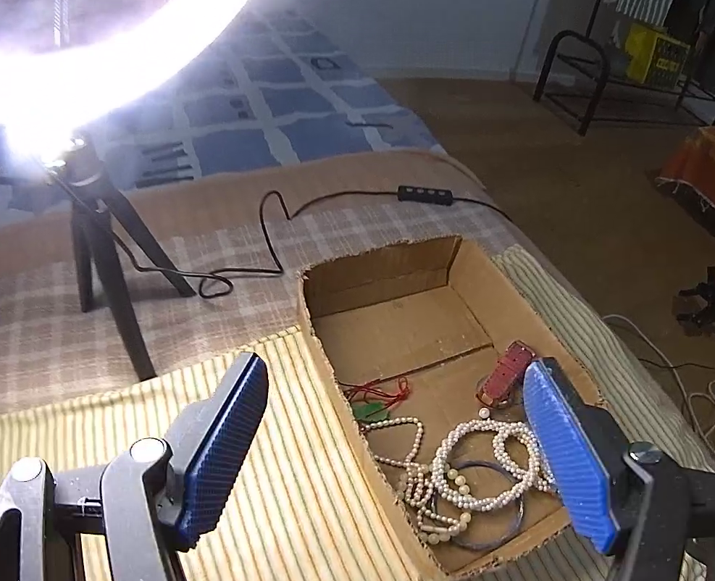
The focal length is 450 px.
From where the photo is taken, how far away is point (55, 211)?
456 millimetres

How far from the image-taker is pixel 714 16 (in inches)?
48.31

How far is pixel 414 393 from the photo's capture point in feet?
1.174

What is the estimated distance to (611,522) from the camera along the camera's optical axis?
63 millimetres

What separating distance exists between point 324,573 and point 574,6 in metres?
2.379

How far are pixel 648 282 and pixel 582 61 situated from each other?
1134 millimetres

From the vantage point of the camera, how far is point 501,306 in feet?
1.256

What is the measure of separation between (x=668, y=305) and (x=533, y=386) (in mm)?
1132

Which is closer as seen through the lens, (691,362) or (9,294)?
(9,294)

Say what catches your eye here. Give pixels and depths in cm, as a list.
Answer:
- cardboard box [466,297]: 42.4 cm

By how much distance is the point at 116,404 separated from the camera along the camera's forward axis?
1.035 ft

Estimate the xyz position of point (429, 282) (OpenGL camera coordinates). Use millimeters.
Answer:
(70, 7, -432)

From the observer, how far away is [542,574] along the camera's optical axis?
260mm

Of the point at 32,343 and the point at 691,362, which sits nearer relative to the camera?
the point at 32,343

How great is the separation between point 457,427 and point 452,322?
0.110m

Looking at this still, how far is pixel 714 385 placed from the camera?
76.6cm

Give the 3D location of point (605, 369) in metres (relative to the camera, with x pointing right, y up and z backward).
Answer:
(0.243, -0.083, -0.390)

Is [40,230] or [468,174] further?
[468,174]
